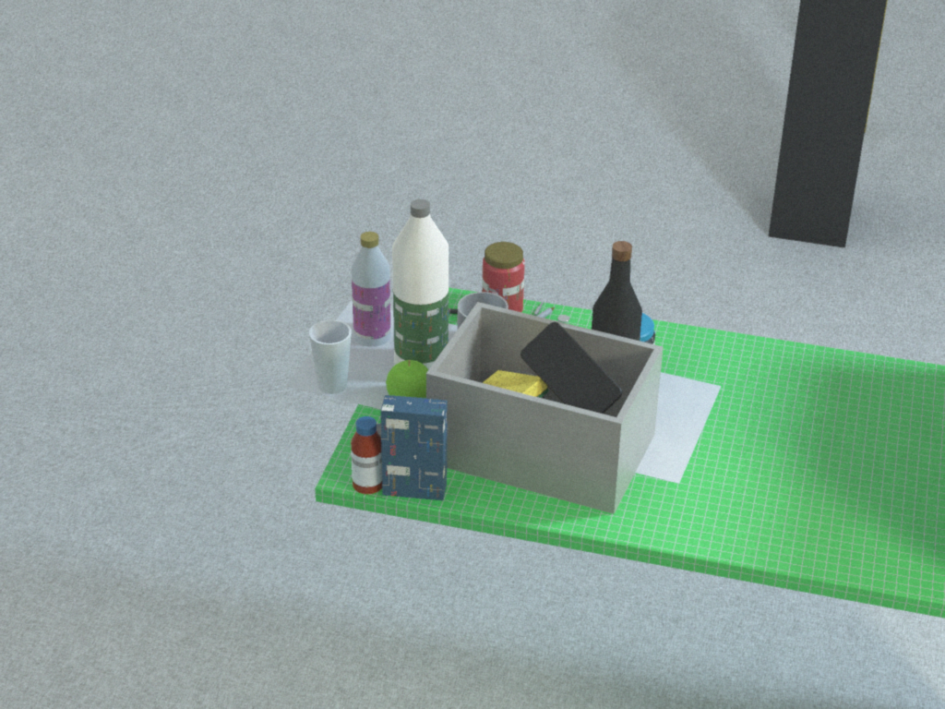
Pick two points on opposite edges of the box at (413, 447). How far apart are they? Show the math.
Physical size ≈ 9.5 cm
Edge pixels: (382, 447), (446, 448)
Apparent size = √((446 − 382)² + (448 − 447)²) = 64 px
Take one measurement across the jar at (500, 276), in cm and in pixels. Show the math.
Physical size ≈ 6.8 cm
Edge pixels: (483, 276), (523, 277)
Apparent size = √((523 − 483)² + (277 − 276)²) = 40 px
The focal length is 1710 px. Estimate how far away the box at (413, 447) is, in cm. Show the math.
Depth = focal length × physical size ÷ apparent size = 1710 × 9.5 ÷ 64 = 253.8 cm
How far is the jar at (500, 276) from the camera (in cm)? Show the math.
Depth = focal length × physical size ÷ apparent size = 1710 × 6.8 ÷ 40 = 290.7 cm
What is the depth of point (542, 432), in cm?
247.9
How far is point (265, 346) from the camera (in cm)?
422.4
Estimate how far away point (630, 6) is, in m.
5.830
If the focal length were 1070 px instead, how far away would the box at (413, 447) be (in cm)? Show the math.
Depth = focal length × physical size ÷ apparent size = 1070 × 9.5 ÷ 64 = 158.8 cm
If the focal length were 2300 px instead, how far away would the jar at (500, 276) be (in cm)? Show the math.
Depth = focal length × physical size ÷ apparent size = 2300 × 6.8 ÷ 40 = 391.0 cm
